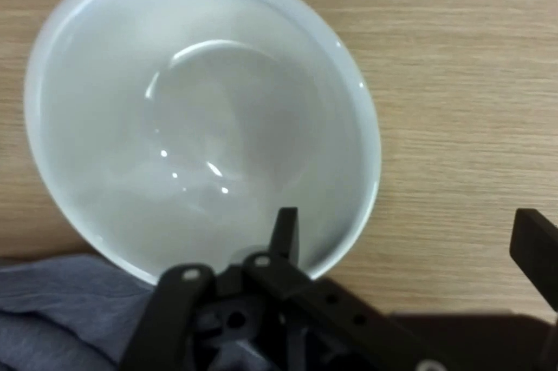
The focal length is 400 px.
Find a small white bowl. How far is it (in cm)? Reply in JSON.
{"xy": [202, 116], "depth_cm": 19.8}
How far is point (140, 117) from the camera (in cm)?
18.2
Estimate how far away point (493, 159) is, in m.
0.197
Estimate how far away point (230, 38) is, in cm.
17.7
